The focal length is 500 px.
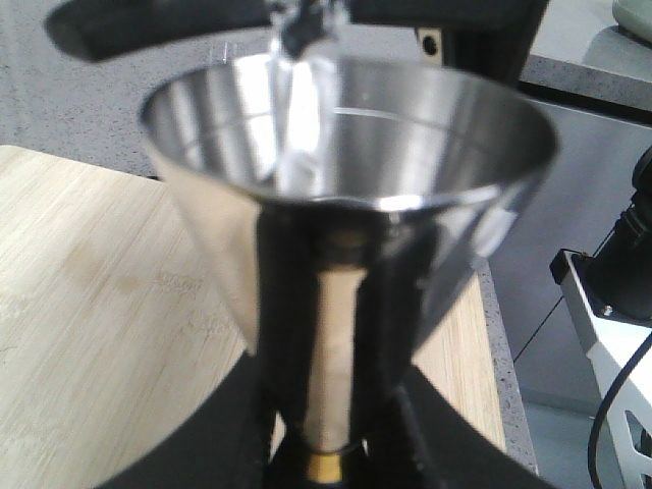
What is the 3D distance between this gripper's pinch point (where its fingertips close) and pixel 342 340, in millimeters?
54

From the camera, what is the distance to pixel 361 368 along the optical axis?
0.07 meters

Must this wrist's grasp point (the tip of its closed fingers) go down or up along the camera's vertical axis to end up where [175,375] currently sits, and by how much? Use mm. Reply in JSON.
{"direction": "down", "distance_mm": 26}

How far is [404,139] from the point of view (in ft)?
0.40

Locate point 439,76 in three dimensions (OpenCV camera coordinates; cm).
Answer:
(2.5, -3.3, 11.2)

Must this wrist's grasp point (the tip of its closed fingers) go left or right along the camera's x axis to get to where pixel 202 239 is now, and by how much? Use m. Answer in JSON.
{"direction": "left", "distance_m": 0.017}

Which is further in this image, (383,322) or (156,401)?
(156,401)

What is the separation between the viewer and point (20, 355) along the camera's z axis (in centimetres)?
19.2

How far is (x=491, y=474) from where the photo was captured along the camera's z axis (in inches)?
2.30

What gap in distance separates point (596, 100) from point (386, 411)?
0.80 metres

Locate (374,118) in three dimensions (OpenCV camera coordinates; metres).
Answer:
(0.012, -0.026, 0.123)

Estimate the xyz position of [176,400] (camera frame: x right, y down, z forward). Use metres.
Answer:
(-0.056, 0.067, 0.190)

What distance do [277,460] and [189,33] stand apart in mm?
61

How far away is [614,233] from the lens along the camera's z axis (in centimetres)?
43.0

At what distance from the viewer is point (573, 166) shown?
0.82 metres

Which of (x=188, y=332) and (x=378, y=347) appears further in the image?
(x=188, y=332)

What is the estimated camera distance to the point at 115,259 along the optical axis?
23.7cm

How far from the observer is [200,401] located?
0.19 m

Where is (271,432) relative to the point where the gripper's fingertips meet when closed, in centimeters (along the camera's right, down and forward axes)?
(-0.8, -0.2, -4.1)

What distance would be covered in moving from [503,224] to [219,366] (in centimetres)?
16.1

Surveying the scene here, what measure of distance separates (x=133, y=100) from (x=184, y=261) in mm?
196

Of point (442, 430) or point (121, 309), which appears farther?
point (121, 309)

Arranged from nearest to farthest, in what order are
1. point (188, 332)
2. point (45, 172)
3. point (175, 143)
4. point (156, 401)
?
point (175, 143) → point (156, 401) → point (188, 332) → point (45, 172)

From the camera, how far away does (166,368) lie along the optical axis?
0.20m

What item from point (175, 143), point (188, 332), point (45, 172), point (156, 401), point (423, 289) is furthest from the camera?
point (45, 172)

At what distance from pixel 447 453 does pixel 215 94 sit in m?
0.08

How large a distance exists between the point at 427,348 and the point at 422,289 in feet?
0.59
